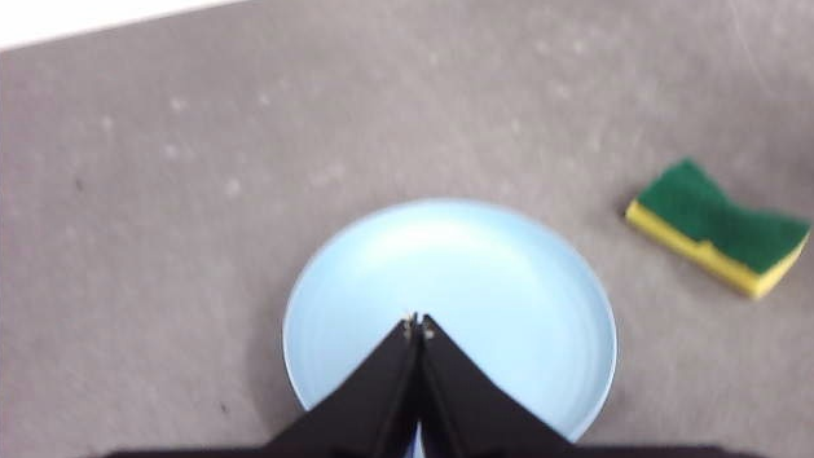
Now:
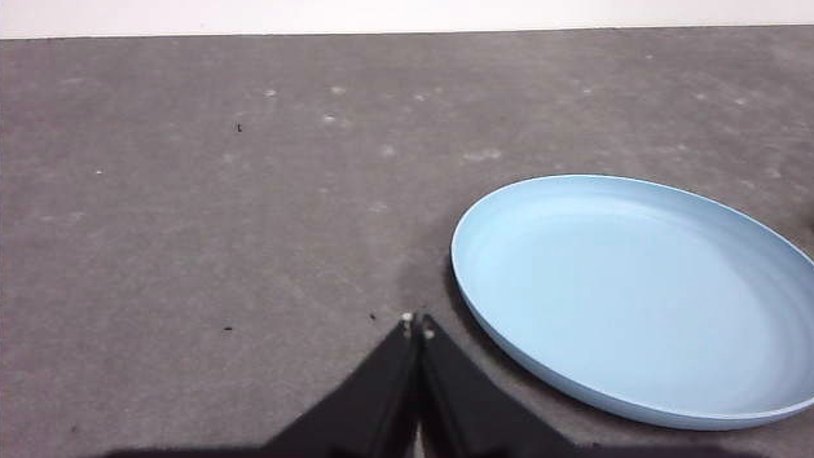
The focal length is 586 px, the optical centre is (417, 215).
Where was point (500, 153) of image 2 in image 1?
[344, 168]
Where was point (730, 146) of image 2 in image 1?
[560, 115]
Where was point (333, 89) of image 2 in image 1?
[173, 105]
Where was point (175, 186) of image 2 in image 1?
[22, 283]
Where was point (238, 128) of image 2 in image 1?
[78, 185]
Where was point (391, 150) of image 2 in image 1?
[236, 186]
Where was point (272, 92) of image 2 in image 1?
[109, 122]
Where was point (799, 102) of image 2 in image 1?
[633, 37]
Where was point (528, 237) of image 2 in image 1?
[362, 283]
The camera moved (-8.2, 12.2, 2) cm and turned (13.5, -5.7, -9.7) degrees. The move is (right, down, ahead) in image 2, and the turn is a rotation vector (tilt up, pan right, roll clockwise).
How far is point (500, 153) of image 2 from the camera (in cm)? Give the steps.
Same point in image 1: (344, 168)
Lens distortion: small
Corrected for the turn = (344, 168) rotated by (-13.5, 5.7, 9.7) degrees = (400, 299)
Parallax in y = 299 - 153 = 146 px
Pixels from centre = 299 - 215 = 84 px
Depth = (focal length · move down - pixels from centre · move ahead) / parallax = (586 · 12.2 - 84 · 2) / 146 = (7149.2 - 168) / 146 = 6981.2 / 146 = 47.8 cm
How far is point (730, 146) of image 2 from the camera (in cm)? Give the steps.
Same point in image 1: (560, 115)
Lens distortion: small
Corrected for the turn = (560, 115) rotated by (-13.5, 5.7, 9.7) degrees = (626, 284)
Parallax in y = 284 - 146 = 138 px
Pixels from centre = 284 - 215 = 69 px
Depth = (focal length · move down - pixels from centre · move ahead) / parallax = (586 · 12.2 - 69 · 2) / 138 = (7149.2 - 138) / 138 = 7011.2 / 138 = 50.8 cm
